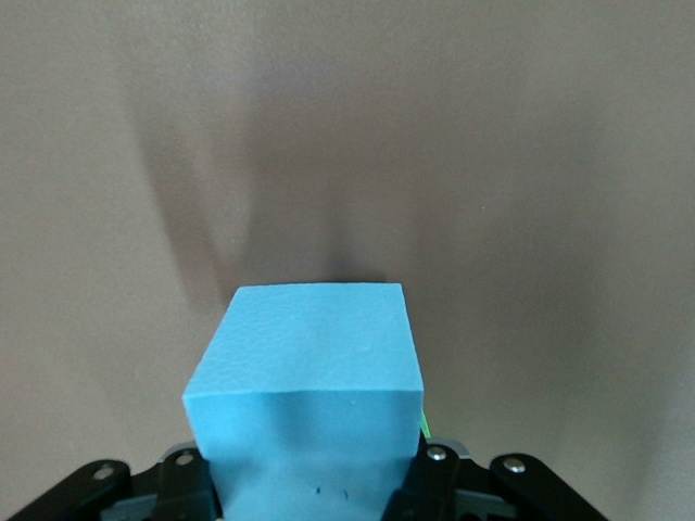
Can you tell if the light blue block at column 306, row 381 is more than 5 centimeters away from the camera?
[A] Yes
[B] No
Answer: A
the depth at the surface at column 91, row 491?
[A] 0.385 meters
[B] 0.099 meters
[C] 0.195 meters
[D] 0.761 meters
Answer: B
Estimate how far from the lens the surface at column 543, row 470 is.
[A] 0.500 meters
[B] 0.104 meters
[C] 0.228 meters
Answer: B
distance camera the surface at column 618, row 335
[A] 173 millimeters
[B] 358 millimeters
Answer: A
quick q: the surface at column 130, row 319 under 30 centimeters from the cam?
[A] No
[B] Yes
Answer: B
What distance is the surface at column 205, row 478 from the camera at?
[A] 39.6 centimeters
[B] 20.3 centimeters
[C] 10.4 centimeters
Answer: C
